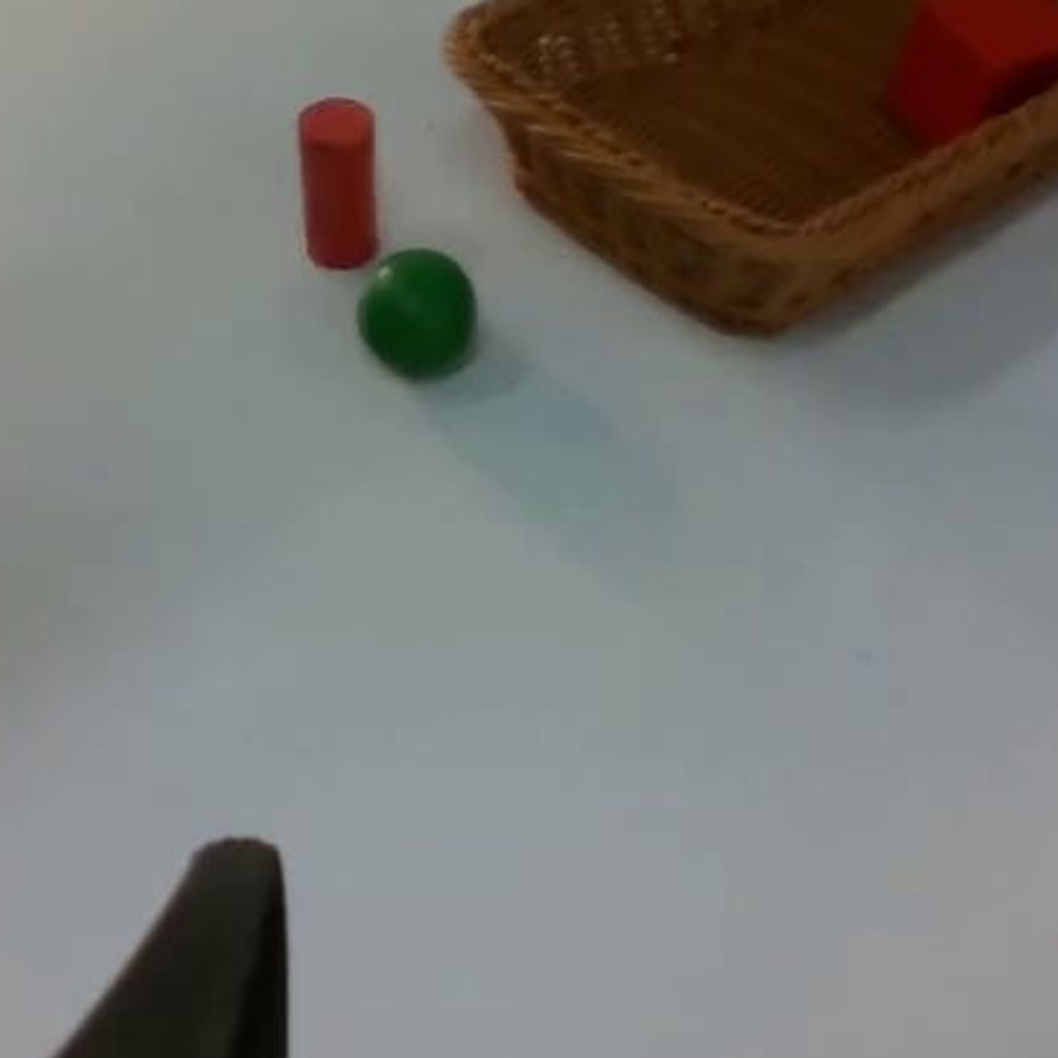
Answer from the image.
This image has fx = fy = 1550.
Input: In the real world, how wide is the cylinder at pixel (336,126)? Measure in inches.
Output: 1.1
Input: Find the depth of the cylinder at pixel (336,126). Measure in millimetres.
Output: 577
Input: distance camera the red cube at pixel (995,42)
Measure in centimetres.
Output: 59.3
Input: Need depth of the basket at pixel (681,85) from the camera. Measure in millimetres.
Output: 672
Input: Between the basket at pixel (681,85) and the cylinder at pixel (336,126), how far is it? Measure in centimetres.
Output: 18.0
